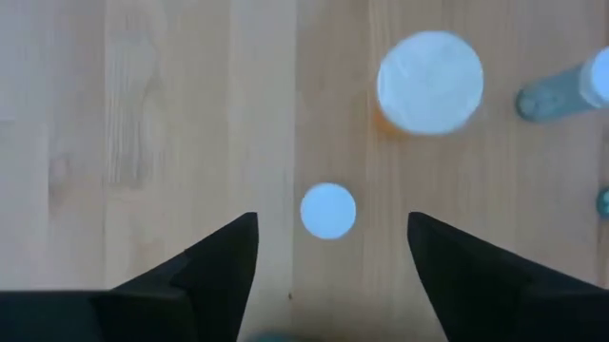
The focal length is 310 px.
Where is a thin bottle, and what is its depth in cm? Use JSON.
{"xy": [327, 211], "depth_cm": 14.3}
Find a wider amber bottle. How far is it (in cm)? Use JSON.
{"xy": [430, 81], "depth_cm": 13.1}
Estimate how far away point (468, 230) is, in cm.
19.4
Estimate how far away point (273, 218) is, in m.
0.209
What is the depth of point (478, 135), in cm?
19.2
